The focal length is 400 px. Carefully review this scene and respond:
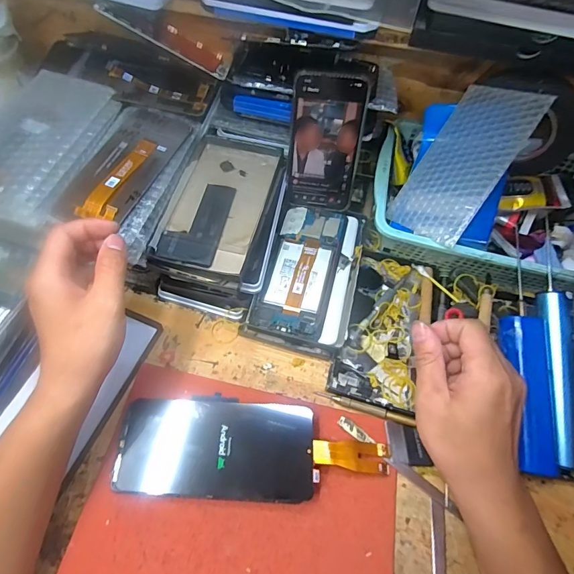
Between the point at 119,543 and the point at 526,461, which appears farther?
the point at 526,461

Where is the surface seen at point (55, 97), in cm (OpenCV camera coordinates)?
(-24.1, -19.8, 39.0)

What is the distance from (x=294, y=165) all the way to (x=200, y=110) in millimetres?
120

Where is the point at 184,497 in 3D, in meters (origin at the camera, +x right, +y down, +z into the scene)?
(-0.087, 0.174, 0.346)

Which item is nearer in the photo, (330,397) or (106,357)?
(106,357)

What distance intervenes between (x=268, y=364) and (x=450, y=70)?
0.383 meters

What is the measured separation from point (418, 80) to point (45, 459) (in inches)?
20.49

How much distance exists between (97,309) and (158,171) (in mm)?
166

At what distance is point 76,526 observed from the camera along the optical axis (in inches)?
12.93

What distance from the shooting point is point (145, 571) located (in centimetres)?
32.1

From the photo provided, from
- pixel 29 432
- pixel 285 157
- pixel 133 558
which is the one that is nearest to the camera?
pixel 29 432

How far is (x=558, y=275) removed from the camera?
1.368 ft

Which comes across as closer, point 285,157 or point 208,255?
point 208,255

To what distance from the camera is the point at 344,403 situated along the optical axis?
0.403m

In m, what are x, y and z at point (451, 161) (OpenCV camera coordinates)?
(0.171, -0.132, 0.422)

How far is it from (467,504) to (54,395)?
303 millimetres

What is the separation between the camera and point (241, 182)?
0.433 m

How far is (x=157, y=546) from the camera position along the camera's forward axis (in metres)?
0.331

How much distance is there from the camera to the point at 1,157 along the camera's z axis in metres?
0.345

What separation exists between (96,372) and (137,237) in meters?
0.129

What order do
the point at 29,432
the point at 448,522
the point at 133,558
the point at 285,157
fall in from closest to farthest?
the point at 29,432, the point at 133,558, the point at 448,522, the point at 285,157

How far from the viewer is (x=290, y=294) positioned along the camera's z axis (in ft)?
1.384

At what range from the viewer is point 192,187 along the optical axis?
0.425m
